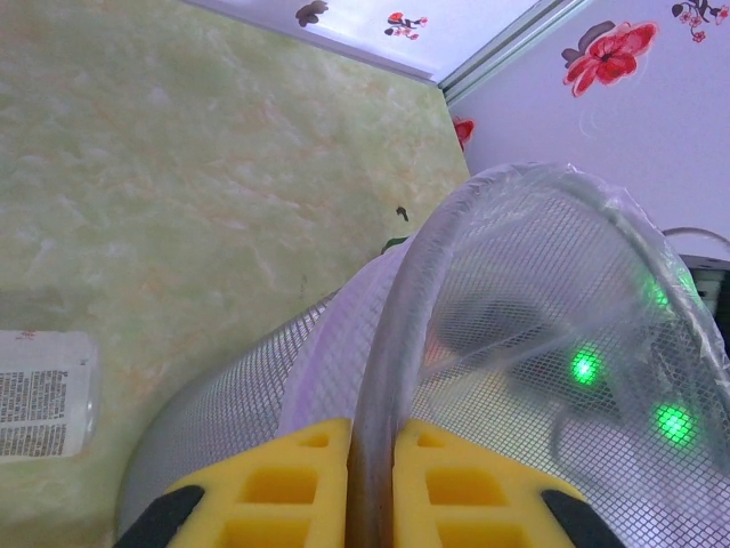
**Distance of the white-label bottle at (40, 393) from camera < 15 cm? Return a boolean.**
false

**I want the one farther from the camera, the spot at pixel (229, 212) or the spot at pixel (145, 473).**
the spot at pixel (229, 212)

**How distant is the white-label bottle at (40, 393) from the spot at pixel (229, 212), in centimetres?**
21.7 cm

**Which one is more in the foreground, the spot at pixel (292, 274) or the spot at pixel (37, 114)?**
the spot at pixel (37, 114)

